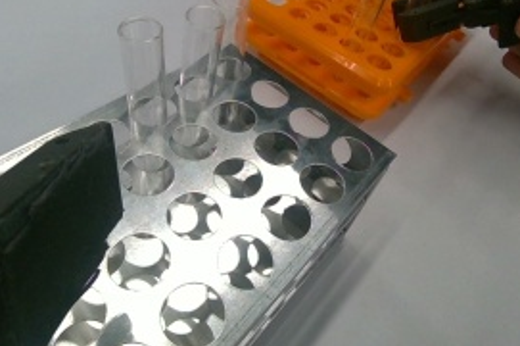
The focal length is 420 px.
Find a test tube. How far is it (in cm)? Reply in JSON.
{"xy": [141, 29], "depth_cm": 14.6}
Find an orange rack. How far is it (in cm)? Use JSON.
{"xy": [357, 72], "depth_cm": 26.8}
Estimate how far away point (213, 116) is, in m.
0.176
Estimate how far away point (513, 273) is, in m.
0.243
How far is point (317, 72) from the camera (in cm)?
30.0
